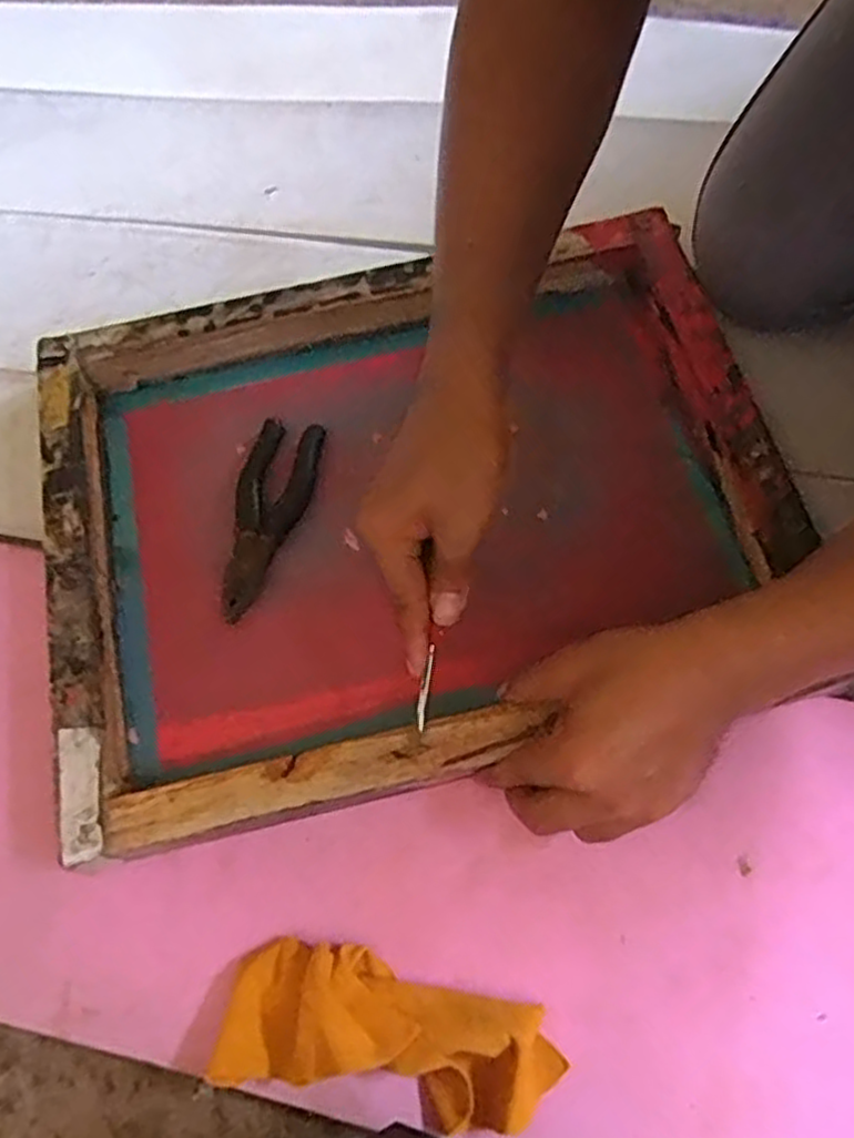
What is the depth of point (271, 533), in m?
0.536
